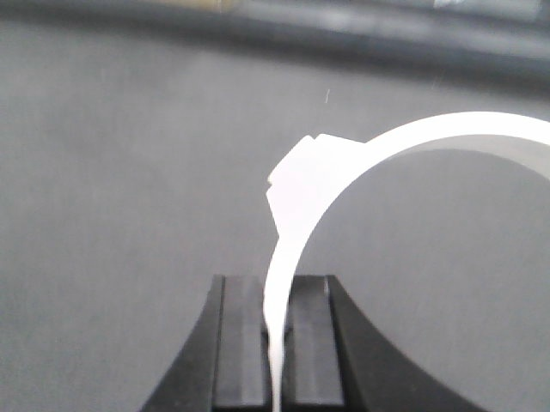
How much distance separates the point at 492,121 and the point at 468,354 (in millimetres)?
390

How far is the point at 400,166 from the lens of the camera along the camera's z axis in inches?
25.89

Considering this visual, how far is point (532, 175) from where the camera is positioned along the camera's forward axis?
0.652m

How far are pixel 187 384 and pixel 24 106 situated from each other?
78.9 cm

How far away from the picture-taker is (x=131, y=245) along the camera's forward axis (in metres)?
0.521

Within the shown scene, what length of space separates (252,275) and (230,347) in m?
0.414

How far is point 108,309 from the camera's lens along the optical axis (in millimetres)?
456

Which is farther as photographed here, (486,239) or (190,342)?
(486,239)

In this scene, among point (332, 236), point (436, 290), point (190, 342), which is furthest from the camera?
point (332, 236)

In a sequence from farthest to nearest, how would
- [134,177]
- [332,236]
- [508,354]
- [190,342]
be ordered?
1. [134,177]
2. [332,236]
3. [508,354]
4. [190,342]

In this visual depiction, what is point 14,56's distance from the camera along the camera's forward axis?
85.9 cm

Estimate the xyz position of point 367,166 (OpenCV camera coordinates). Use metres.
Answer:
(0.025, -0.007, 0.116)

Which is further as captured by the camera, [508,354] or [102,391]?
[508,354]

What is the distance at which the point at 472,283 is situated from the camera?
502 millimetres

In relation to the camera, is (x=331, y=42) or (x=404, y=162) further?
(x=331, y=42)

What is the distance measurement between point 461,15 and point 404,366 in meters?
1.200

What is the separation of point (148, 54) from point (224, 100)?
0.779 ft

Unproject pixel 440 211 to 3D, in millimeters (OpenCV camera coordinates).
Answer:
(224, 26, 587)

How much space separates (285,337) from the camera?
0.375ft

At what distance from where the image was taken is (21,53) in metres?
0.869

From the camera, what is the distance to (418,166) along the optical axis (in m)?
0.660

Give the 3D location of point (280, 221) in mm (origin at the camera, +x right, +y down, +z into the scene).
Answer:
(2, 9, 133)

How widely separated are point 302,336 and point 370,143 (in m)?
0.060
